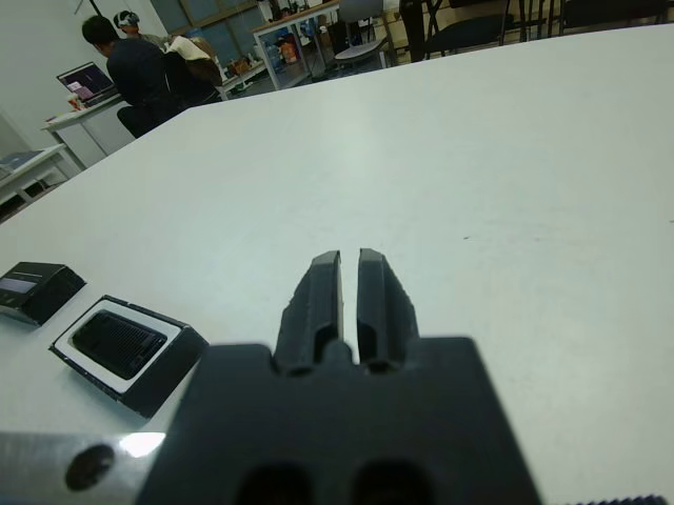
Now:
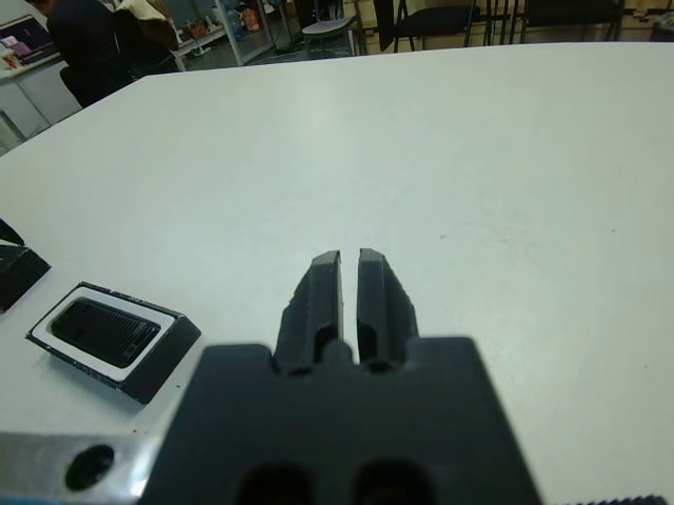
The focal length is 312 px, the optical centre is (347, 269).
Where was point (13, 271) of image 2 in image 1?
[50, 287]
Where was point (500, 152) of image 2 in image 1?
[532, 145]
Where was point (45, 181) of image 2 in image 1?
[93, 206]
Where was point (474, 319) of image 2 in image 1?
[501, 329]
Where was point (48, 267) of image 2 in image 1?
[84, 284]
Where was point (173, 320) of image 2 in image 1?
[179, 331]
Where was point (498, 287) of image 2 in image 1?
[531, 292]
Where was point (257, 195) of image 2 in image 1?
[276, 207]
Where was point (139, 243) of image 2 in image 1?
[164, 258]
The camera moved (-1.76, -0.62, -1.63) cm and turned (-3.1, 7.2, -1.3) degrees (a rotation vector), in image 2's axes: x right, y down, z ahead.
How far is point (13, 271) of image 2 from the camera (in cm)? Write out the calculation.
Match in image 1: (50, 287)
Lens distortion: too large to triangulate
Depth by eye: about 26.9 cm
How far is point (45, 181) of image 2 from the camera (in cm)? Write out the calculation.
Match in image 1: (93, 206)
Lens distortion: too large to triangulate
Depth by eye: about 46.0 cm
